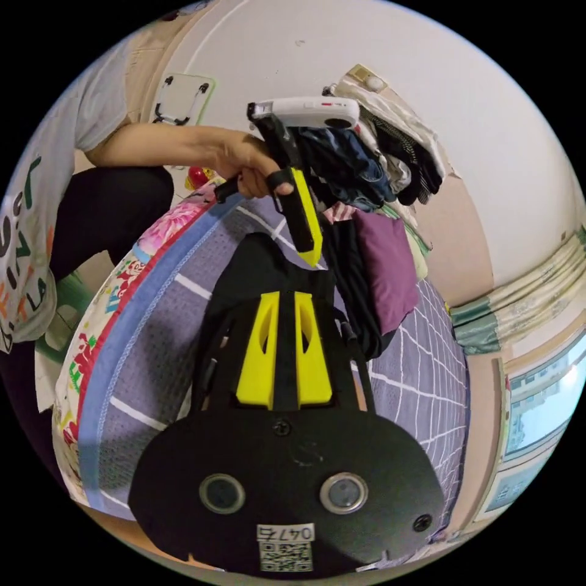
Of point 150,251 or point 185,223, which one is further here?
point 185,223

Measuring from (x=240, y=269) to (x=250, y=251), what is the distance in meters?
0.04

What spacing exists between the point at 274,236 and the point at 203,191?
0.18 metres

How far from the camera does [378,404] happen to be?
11.87 inches

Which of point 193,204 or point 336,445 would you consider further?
point 193,204

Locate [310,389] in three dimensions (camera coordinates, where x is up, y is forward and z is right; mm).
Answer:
(-37, 63, 7)

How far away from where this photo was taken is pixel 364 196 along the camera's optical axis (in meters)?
0.36

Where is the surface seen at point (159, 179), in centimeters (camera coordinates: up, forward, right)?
(19.3, 19.1, -22.2)

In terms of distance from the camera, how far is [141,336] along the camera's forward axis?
147 mm

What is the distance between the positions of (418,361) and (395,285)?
354 millimetres

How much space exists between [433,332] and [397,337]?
46.1 centimetres

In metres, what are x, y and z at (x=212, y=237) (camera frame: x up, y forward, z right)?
(0.091, 0.240, -0.127)

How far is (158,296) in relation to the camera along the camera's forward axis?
173mm

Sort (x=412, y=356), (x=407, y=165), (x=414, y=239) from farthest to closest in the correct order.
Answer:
(x=414, y=239), (x=412, y=356), (x=407, y=165)

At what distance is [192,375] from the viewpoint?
0.542 ft

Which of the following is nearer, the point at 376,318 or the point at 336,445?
the point at 336,445

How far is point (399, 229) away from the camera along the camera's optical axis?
1.223 ft

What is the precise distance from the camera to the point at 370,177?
0.28 meters

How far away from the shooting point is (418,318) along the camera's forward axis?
0.60m

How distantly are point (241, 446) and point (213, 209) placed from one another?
0.32 meters

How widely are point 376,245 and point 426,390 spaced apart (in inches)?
21.97

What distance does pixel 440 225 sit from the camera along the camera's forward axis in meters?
0.76

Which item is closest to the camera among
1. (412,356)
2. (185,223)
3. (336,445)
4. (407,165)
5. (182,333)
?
(336,445)
